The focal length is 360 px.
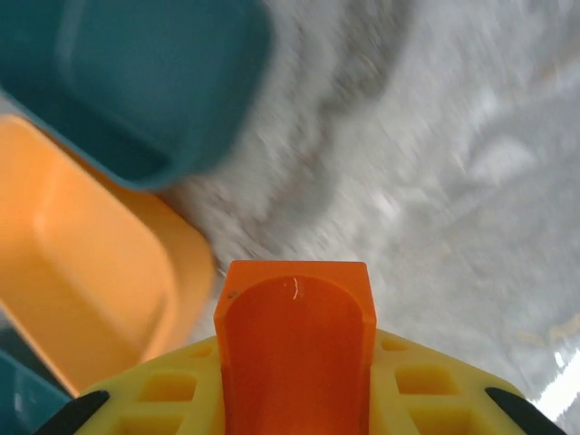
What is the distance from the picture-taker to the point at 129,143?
0.30 metres

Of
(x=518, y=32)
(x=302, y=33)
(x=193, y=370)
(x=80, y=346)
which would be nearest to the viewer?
(x=193, y=370)

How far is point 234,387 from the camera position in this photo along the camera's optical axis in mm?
79

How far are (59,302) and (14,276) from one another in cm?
5.1

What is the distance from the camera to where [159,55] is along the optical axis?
0.30 m

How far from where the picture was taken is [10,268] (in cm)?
34.2

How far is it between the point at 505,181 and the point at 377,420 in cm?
18.6

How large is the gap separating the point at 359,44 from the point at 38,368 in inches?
14.45

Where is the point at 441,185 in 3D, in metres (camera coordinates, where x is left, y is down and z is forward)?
(-0.093, -0.020, 0.217)

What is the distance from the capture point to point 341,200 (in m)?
0.24

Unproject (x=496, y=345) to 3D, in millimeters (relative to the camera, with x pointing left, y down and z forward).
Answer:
(-124, 77, 211)

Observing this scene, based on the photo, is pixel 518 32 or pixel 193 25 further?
pixel 193 25

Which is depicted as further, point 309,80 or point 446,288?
point 309,80

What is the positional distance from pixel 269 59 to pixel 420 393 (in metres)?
0.25

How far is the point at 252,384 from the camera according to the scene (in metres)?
0.08

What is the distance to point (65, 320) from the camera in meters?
0.32

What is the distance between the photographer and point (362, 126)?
0.769ft
